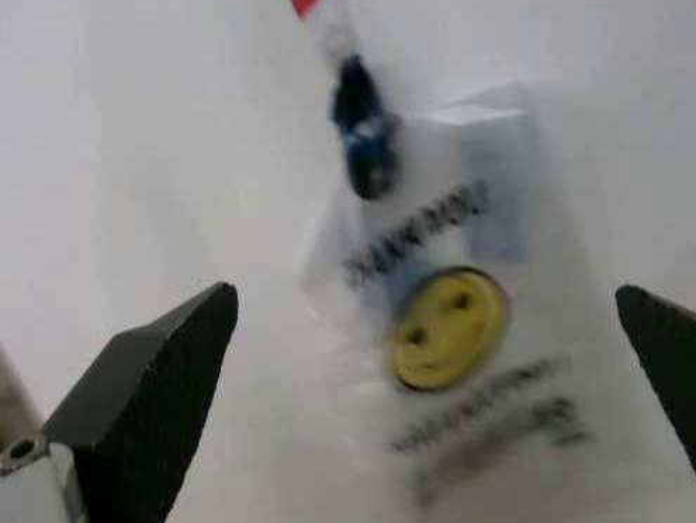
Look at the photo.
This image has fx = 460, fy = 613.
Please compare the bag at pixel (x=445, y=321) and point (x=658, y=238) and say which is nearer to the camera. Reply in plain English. Of the bag at pixel (x=445, y=321) and point (x=658, y=238), the camera is closer to point (x=658, y=238).
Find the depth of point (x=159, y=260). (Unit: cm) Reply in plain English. The estimated depth of point (x=159, y=260) from the camera is 64.6 centimeters.
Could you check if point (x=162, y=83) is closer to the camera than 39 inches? Yes.
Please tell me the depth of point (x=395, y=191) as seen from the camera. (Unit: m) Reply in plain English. Point (x=395, y=191) is at a depth of 0.448 meters.
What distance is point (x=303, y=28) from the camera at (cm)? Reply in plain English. Point (x=303, y=28) sits 45.9 centimeters from the camera.
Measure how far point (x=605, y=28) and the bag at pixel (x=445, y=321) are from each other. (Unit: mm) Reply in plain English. The bag at pixel (x=445, y=321) lies at a distance from point (x=605, y=28) of about 231 millimeters.
